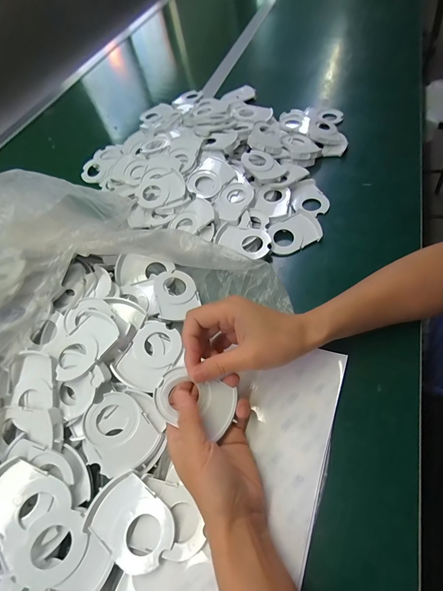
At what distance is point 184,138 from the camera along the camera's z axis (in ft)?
1.763

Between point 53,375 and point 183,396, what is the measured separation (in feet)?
0.489

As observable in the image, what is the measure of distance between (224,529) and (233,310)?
0.169 m

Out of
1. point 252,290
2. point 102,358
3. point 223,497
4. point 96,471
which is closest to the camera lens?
point 223,497

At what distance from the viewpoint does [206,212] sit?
1.459ft

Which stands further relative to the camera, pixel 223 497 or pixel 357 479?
pixel 357 479

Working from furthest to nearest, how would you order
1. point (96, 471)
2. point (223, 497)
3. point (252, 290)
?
point (252, 290)
point (96, 471)
point (223, 497)

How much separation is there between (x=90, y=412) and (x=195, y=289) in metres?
0.188

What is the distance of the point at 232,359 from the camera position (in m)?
0.260

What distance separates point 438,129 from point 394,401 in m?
1.225

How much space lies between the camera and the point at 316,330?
26.7 cm

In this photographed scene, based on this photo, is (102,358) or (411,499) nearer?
(411,499)

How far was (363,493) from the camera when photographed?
0.245 m

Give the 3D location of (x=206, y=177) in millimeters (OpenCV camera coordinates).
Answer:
(-20, -182, 480)

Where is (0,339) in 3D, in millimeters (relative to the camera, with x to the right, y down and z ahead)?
(-243, 51, 347)

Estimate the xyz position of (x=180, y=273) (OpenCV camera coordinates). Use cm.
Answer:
(-5.4, -2.8, 41.5)

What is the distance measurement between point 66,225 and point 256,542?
380 mm

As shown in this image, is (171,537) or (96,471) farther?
(96,471)

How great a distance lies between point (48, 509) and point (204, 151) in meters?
0.513

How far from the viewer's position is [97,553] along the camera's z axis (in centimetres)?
25.0

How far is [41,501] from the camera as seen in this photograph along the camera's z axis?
10.76 inches

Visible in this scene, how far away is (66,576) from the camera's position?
240 mm

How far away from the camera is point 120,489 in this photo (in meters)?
0.275
